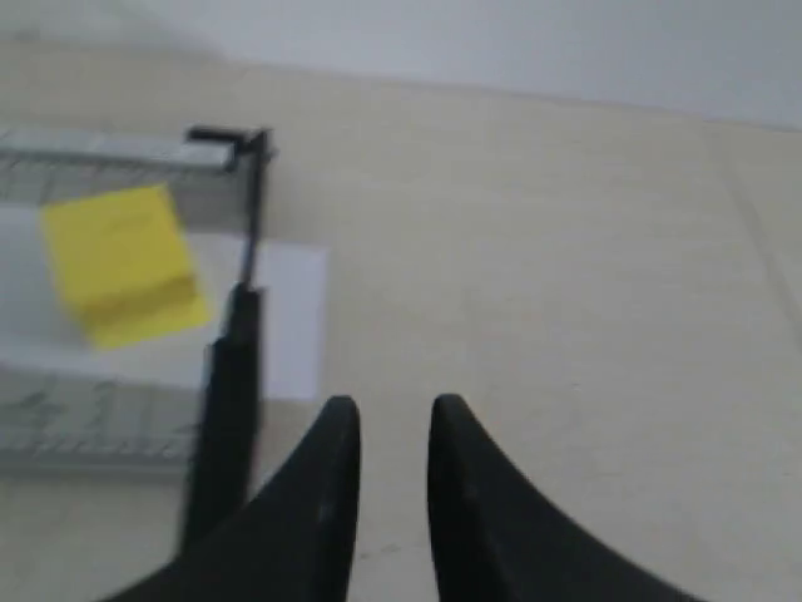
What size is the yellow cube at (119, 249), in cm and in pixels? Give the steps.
True size ≈ 7.8 cm
Opposite edges: (105, 194), (143, 339)
Apparent size = √((143 - 105)² + (339 - 194)²) = 150 px
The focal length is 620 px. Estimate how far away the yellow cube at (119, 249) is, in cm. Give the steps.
Depth = focal length · true size / apparent size = 620 · 7.8 / 150 = 32.2 cm
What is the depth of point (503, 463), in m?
0.091
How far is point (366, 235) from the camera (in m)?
0.453
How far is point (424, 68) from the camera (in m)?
0.536
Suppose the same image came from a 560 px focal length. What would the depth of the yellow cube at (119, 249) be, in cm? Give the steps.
Depth = focal length · true size / apparent size = 560 · 7.8 / 150 = 29.1 cm
